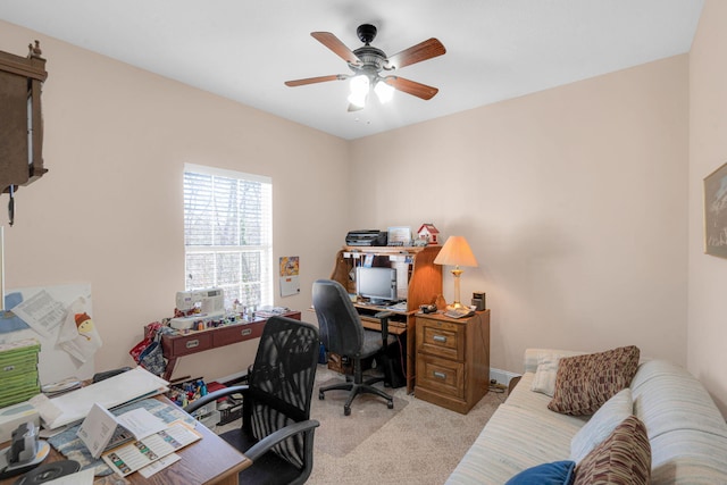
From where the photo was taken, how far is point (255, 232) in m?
3.48

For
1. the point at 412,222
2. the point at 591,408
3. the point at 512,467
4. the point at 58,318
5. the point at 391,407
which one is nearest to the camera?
the point at 512,467

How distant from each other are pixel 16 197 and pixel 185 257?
3.67 feet

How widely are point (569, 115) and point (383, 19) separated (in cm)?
183

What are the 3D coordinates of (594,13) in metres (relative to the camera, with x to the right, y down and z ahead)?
(1.34, -1.33, 1.96)

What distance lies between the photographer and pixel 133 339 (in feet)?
8.52

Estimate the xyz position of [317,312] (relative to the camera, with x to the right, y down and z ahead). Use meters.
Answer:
(-0.40, 0.60, 2.91)

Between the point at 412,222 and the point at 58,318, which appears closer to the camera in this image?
the point at 58,318

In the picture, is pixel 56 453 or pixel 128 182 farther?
pixel 128 182

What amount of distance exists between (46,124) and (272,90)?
5.20 ft

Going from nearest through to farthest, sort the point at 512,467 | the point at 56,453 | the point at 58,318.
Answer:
the point at 56,453, the point at 512,467, the point at 58,318

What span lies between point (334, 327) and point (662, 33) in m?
3.01

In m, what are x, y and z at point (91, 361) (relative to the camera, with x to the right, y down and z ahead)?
(-1.91, 0.84, 2.38)

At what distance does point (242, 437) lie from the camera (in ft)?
5.30

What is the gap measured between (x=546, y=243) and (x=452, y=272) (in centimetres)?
84

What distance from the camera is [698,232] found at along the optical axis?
2104mm

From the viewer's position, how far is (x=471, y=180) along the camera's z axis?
3.39m

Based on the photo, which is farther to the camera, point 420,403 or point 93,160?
point 420,403

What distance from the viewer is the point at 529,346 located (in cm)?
306

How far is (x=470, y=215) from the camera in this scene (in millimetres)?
3406

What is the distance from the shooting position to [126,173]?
2.56 m

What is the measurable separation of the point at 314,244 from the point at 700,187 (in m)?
3.27

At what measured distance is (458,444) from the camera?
231cm
